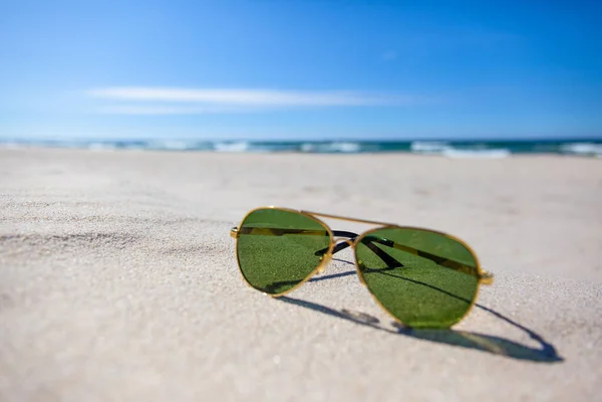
Input: I'm wondering whether the green tinted lens at (418,274) is less wide than 10 centimetres. (yes/no)
Output: Yes.
Input: Okay, and how long is the sunglasses at (380,263)? Give it in cm.
Output: 14.2 centimetres.
Input: Any idea how wide the lens rim at (422,229) is? Give it in cm.
Output: 6.3 centimetres.
Input: In this picture, how far from the camera is the lens rim at (422,229)? Give it in cm.
Output: 26.9 centimetres.
